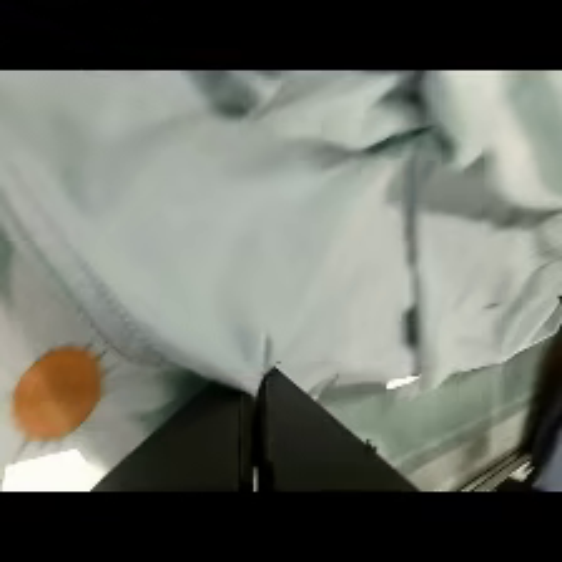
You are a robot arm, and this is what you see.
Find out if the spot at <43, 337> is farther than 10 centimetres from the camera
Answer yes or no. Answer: Yes.
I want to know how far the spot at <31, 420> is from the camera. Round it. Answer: About 23 centimetres.
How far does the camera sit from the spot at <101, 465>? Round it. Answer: About 26 centimetres.
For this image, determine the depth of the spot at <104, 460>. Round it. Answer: About 26 centimetres.
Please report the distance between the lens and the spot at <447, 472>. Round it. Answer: About 54 centimetres.
